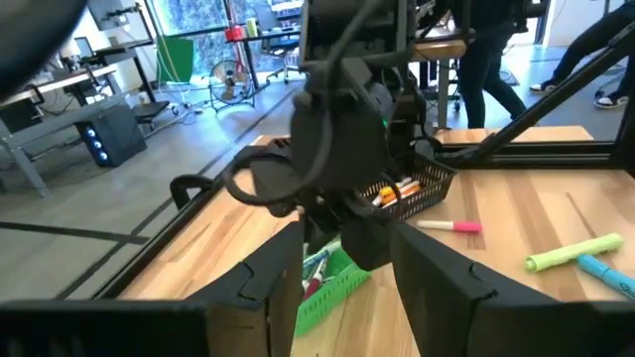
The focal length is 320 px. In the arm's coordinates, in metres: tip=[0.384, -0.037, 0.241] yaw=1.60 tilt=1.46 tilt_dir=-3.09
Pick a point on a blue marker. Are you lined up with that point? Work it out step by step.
Blue marker: at (591, 266)
Where the gripper would land if lowered vertically: below the image
Offset right in the image: about 0.259 m
Offset up in the image: about 0.189 m
Image right, in the arm's axes = (cos(yaw), sin(yaw)) = (cos(1.60), sin(1.60)) = (-0.029, 1.000)
Image up, in the arm's axes = (-sin(yaw), cos(yaw)) = (-1.000, -0.029)
Move = offset right * image right + offset up * image up = 0.259 * (-0.029, 1.000) + 0.189 * (-1.000, -0.029) = (-0.197, 0.254) m
Target = tip + move = (0.384, -0.037) + (-0.197, 0.254) = (0.187, 0.217) m
Length of the move = sqrt((-0.197)^2 + 0.254^2) = 0.321 m
Lined up (within 0.02 m)? 0.321 >= 0.02, so no
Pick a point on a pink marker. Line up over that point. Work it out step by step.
Pink marker: at (468, 227)
Where the gripper would land if lowered vertically: below the image
Offset right in the image: about 0.160 m
Offset up in the image: about 0.285 m
Image right, in the arm's axes = (cos(yaw), sin(yaw)) = (cos(1.60), sin(1.60)) = (-0.029, 1.000)
Image up, in the arm's axes = (-sin(yaw), cos(yaw)) = (-1.000, -0.029)
Move = offset right * image right + offset up * image up = 0.160 * (-0.029, 1.000) + 0.285 * (-1.000, -0.029) = (-0.290, 0.152) m
Target = tip + move = (0.384, -0.037) + (-0.290, 0.152) = (0.094, 0.115) m
Length of the move = sqrt((-0.290)^2 + 0.152^2) = 0.327 m
Lined up already (within 0.02 m)? 0.327 >= 0.02, so no
